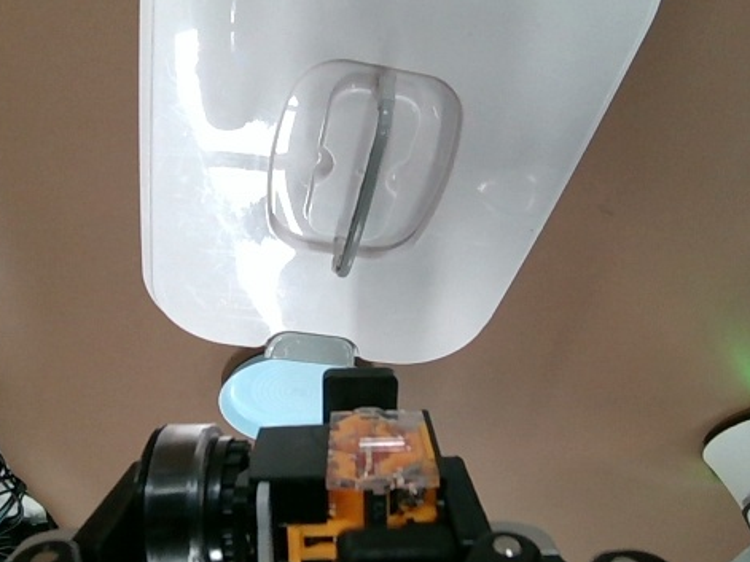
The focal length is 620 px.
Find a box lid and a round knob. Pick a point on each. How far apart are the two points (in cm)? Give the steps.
Box lid: pixel (236, 62), depth ≈ 29.4 cm
Round knob: pixel (370, 175), depth ≈ 30.1 cm
Gap across the image ≈ 8.4 cm
Depth gap = 30.1 - 29.4 = 0.7 cm
Straight-line distance = √(gap across the image² + depth gap²) = √(8.4² + 0.7²) = 8.4 cm
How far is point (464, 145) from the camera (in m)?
0.328
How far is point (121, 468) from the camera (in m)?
0.846
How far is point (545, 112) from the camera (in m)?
0.315
